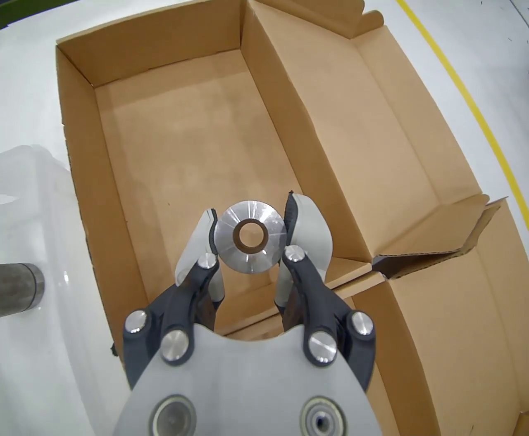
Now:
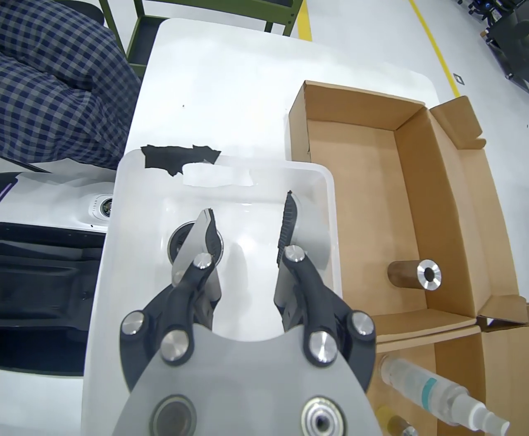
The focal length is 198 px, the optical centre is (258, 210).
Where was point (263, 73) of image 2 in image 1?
hidden
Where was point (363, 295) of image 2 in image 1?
[231, 271]
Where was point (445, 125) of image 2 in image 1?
[298, 10]
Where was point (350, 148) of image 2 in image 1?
[180, 93]
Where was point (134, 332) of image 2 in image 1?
on the gripper
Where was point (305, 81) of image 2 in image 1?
[56, 42]
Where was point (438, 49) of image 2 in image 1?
out of view
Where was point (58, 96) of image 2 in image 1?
out of view
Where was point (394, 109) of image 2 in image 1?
[207, 19]
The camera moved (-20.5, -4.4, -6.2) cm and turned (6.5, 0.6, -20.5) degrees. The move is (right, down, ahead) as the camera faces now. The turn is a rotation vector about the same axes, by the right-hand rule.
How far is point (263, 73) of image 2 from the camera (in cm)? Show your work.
Match in image 1: hidden, so can't triangulate
Depth by eye ≈ 34.1 cm
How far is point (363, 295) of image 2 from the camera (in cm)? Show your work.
Match in image 1: (231, 271)
Lens distortion: small
Corrected for the turn = (231, 271) rotated by (-6.5, -0.6, 20.5) degrees = (203, 282)
Parallax in x = 203 - 363 = -160 px
Pixels from centre = 203 - 258 = -55 px
Depth = (focal length × move right - pixels from centre × move ahead) / parallax = (198 × (-20.5) - (-55) × (-6.2)) / (-160) = (-4059 - 341) / (-160) = -4400 / (-160) = 27.5 cm
